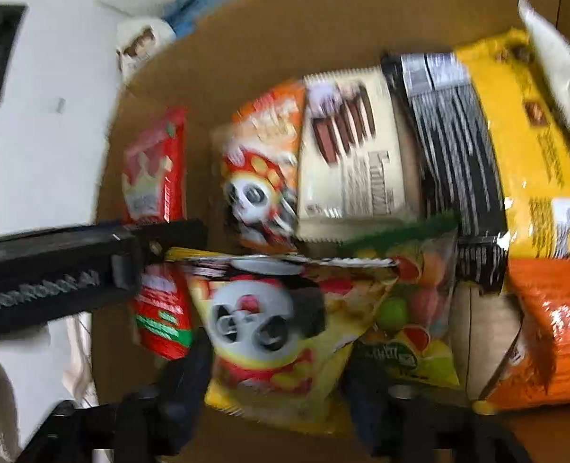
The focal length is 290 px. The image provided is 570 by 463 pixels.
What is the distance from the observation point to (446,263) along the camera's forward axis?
0.381ft

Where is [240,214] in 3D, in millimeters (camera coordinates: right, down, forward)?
(-30, -12, 193)

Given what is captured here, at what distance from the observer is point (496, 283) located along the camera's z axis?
4.56 inches

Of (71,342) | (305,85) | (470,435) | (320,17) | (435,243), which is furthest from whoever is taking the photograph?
(71,342)

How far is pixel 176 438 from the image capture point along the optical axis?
2.28 inches

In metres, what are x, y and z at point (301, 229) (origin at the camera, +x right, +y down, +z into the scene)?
(0.009, -0.001, 0.169)

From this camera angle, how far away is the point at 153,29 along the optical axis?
0.922m

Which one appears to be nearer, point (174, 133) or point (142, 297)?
point (174, 133)

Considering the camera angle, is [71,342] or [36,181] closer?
[71,342]

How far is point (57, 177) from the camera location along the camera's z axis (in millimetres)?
783

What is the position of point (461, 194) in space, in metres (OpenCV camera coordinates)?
(0.084, -0.019, 0.120)

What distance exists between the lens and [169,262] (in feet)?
0.446

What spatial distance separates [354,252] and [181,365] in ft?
0.350

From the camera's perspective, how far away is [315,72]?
187 millimetres

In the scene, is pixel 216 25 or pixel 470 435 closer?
pixel 470 435

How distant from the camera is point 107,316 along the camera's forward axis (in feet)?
0.513

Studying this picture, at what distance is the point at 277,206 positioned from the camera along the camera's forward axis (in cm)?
17.3

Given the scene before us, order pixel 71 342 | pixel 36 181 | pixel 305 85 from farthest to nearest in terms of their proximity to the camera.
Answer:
pixel 36 181
pixel 71 342
pixel 305 85

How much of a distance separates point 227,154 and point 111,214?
9.0 centimetres

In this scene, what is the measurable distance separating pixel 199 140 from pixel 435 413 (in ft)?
0.855

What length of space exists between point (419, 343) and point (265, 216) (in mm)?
114

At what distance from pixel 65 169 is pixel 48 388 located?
0.751 metres

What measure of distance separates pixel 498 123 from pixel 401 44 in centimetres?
8.6
